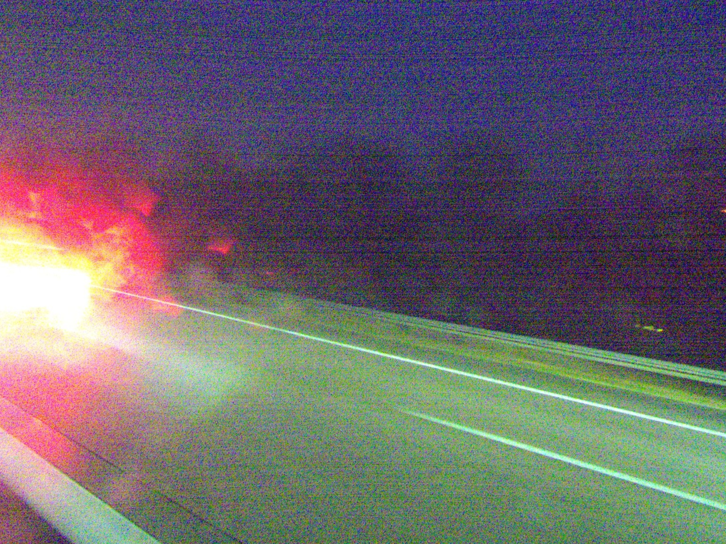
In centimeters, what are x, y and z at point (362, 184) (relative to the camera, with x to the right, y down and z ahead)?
(3, -491, 2629)

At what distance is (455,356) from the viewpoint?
40.6 feet

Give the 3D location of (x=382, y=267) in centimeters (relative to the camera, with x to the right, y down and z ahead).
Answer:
(97, -23, 2181)

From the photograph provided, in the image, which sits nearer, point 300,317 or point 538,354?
point 538,354

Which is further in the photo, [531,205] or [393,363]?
[531,205]

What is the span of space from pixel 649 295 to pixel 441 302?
8.19 meters

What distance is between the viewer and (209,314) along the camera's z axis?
14.1 m

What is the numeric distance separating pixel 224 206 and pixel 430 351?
21.5 metres

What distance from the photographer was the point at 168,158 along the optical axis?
1220 inches

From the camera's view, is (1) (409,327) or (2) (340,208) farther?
(2) (340,208)

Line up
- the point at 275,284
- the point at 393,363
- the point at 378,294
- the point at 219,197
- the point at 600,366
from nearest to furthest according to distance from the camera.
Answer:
1. the point at 393,363
2. the point at 600,366
3. the point at 378,294
4. the point at 275,284
5. the point at 219,197

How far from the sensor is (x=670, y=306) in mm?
16074

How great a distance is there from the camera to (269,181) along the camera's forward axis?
88.0 ft

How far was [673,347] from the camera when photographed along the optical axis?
50.5 feet

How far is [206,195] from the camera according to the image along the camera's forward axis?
99.6ft

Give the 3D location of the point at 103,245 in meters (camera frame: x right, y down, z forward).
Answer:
(-21.29, -2.10, 38.28)

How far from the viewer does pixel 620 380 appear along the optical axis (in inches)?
410

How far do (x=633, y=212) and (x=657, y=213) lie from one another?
3.42 ft

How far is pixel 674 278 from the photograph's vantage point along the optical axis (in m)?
15.7

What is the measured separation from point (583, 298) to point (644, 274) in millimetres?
2507

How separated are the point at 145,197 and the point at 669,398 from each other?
30.0 meters

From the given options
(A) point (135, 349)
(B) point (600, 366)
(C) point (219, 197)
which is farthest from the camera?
(C) point (219, 197)

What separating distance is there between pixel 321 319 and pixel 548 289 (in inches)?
480
